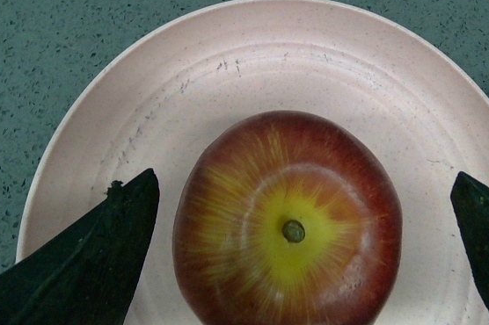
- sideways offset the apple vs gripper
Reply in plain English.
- The left/right gap between the gripper fingers and the apple measures 0.2in left.
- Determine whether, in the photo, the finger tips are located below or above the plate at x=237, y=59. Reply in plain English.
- In the photo, the finger tips are below the plate at x=237, y=59.
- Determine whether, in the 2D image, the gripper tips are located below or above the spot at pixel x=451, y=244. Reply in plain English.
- In the 2D image, the gripper tips are above the spot at pixel x=451, y=244.
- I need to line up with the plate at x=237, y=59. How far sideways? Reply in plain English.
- To be in line with the plate, the fingertips should slide 1.0in left.
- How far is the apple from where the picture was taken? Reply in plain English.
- The apple sits 3.8in from the camera.
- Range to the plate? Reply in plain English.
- The plate appears at a camera distance of 7.2in.
